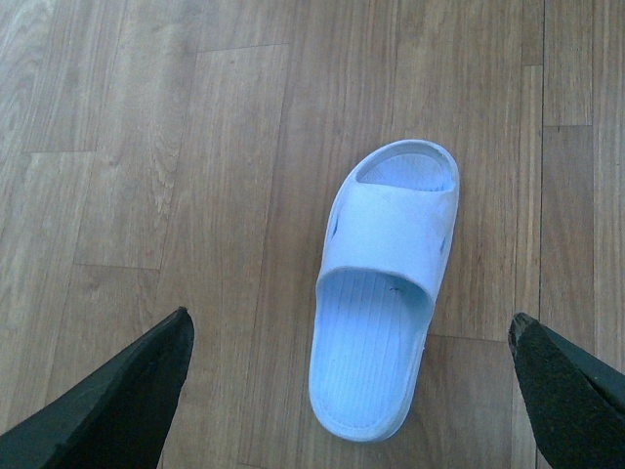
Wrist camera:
**Question:** Please report the up or down distance, in the wrist camera image, between the gripper's pointing line and the pale blue slide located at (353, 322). Round it. Use a full sentence.
**Answer:** In the tool frame, the up-or-down offset from the tool line to the pale blue slide is 13 centimetres down.

**Question:** How far to the side of the end effector does the pale blue slide lie? Round it. Use a full sentence.
**Answer:** The arm's lateral step to align the jaws with the pale blue slide is 2 centimetres to the right.

